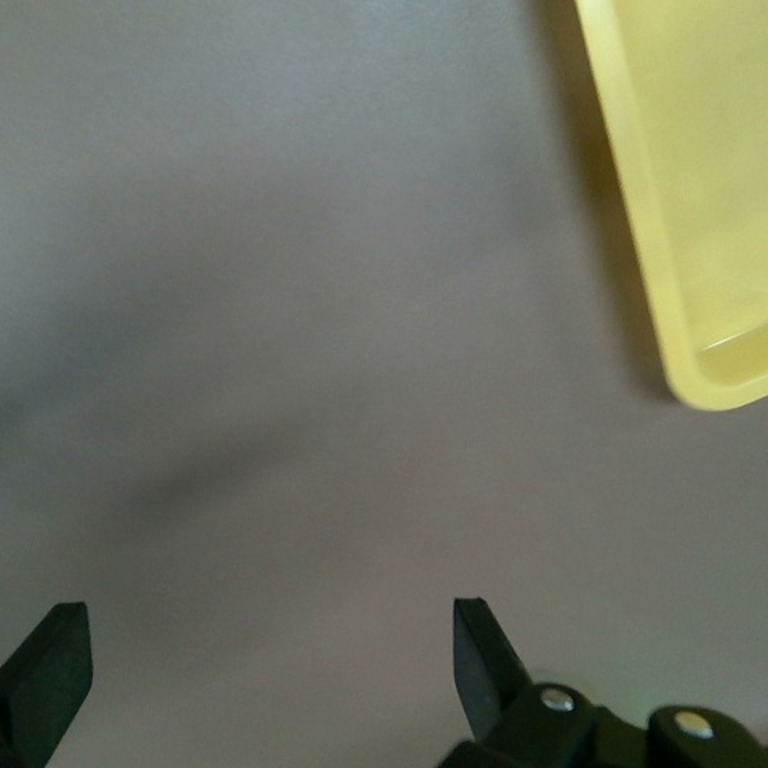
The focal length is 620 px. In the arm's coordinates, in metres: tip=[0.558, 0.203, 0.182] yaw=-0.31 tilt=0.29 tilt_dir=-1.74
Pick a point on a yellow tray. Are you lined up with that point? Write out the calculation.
Yellow tray: at (709, 84)
Going straight down, the gripper lands at: (273, 361)
Offset right in the image: about 0.215 m
Offset up in the image: about 0.136 m
Image right, in the arm's axes = (cos(yaw), sin(yaw)) = (cos(-0.31), sin(-0.31)) = (0.952, -0.305)
Image up, in the arm's axes = (-sin(yaw), cos(yaw)) = (0.305, 0.952)
Move = offset right * image right + offset up * image up = 0.215 * (0.952, -0.305) + 0.136 * (0.305, 0.952) = (0.246, 0.064) m
Goal = tip + move = (0.558, 0.203) + (0.246, 0.064) = (0.804, 0.267) m
Length of the move = sqrt(0.246^2 + 0.064^2) = 0.254 m
Lined up (within 0.02 m)? 0.254 >= 0.02, so no
